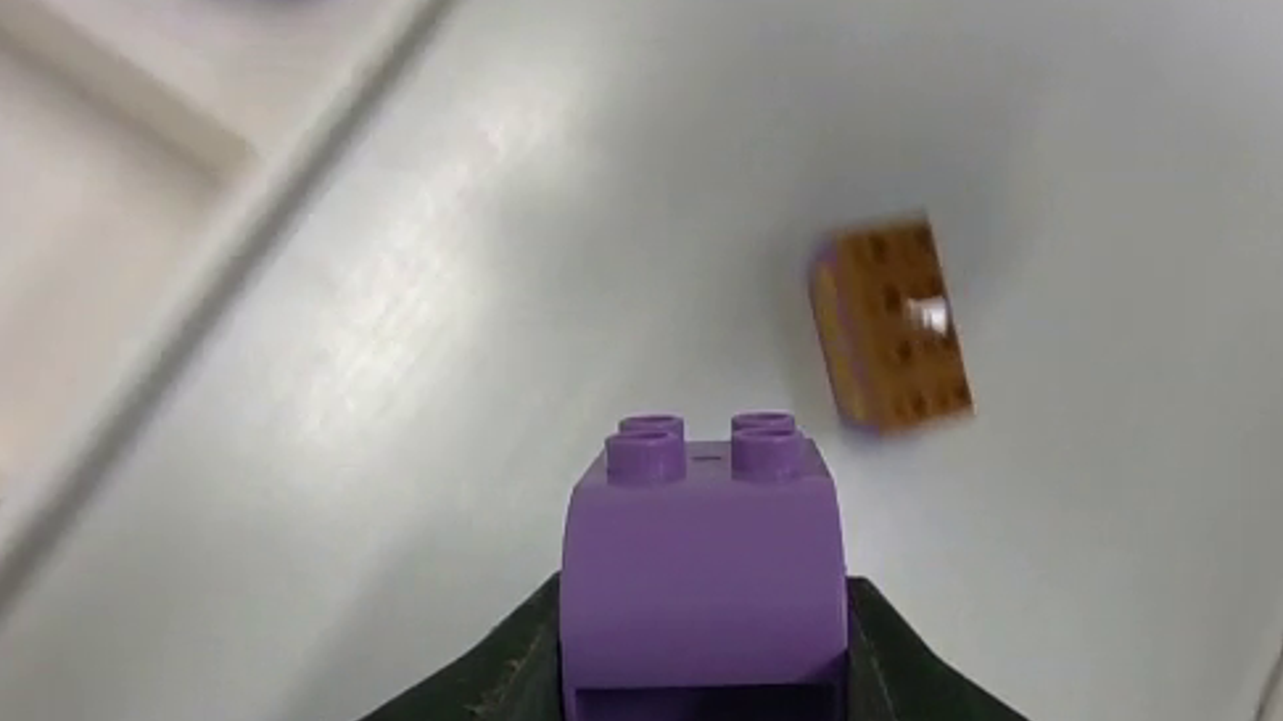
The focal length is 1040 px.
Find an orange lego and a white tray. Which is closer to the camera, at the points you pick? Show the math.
Orange lego: at (877, 289), depth: about 30.3 cm
White tray: at (122, 104), depth: about 24.1 cm
Depths: 24.1 < 30.3
Closer: white tray
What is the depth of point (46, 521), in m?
0.232
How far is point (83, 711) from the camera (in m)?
0.234
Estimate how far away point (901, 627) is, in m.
0.119
